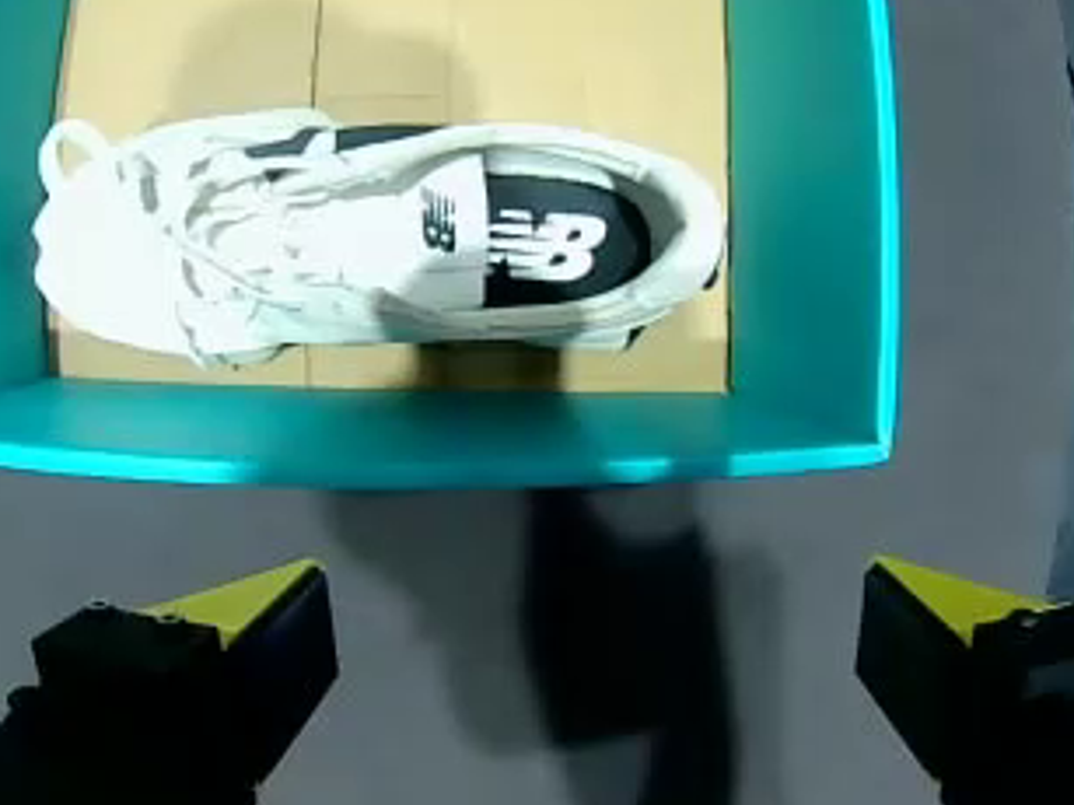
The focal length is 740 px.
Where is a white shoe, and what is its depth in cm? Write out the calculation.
Position in the image: (379, 232)
Opposite edges: (375, 137), (384, 343)
Size in pixels = √((384 - 375)² + (343 - 137)²) = 206 px
Actual size ≈ 7.1 cm
Depth = focal length · actual size / size in pixels = 740 · 7.1 / 206 = 25.5 cm
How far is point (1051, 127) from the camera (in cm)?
43.2
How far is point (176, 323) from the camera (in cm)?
25.5
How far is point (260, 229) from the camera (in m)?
0.245
